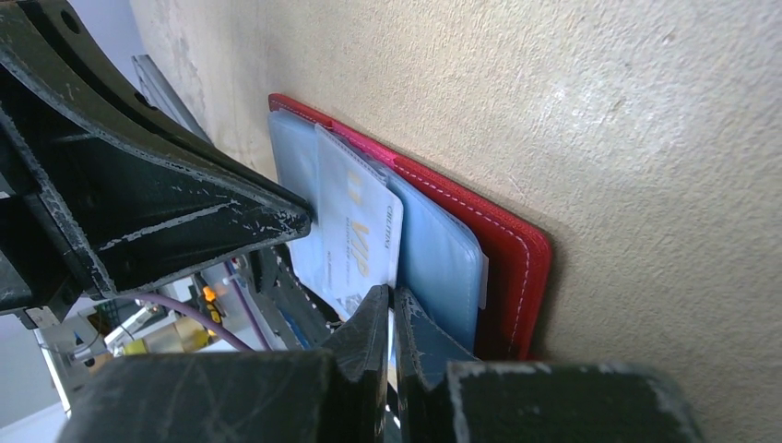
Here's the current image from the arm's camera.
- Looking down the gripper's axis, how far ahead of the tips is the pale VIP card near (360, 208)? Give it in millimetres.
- About 21 millimetres along the axis.
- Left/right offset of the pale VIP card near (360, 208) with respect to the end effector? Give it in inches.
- Around 0.5 inches to the left.
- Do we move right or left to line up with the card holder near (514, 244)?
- Looks like right.
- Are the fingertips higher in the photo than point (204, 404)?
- Yes.
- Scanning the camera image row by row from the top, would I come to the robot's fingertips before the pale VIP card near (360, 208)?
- No.
